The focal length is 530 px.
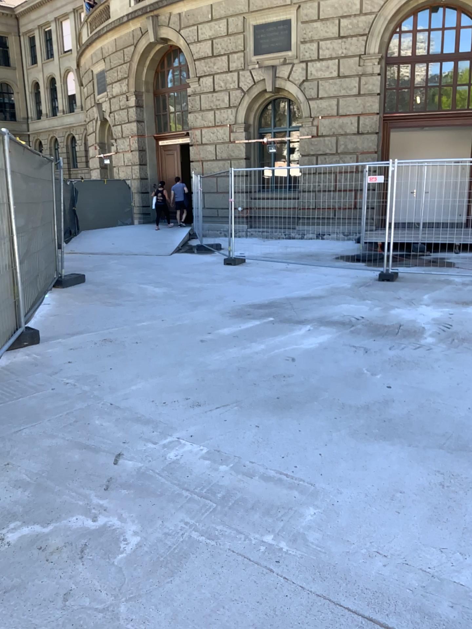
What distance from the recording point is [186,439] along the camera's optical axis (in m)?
3.07

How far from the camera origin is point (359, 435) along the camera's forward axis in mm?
3111

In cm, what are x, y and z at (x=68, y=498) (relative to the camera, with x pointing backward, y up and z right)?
(-246, -87, -78)

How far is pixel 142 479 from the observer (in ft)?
8.61

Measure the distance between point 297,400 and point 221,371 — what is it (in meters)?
0.85

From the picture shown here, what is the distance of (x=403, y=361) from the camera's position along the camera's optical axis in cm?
447

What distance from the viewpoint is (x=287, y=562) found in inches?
79.4

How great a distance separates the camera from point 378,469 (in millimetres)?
2709

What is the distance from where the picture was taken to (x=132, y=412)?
345 centimetres

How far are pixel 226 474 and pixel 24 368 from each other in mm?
2440

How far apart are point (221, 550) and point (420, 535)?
830mm

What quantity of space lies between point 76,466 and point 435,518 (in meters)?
1.76

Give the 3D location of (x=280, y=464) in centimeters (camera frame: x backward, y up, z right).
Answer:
(-277, -80, 23)

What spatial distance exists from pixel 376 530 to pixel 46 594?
1.31 m

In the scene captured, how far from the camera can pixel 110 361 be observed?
179 inches

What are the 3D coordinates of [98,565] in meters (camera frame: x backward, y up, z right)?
(-2.02, -0.97, -0.53)

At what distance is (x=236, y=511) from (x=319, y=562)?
1.54 feet

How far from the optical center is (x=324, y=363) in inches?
176
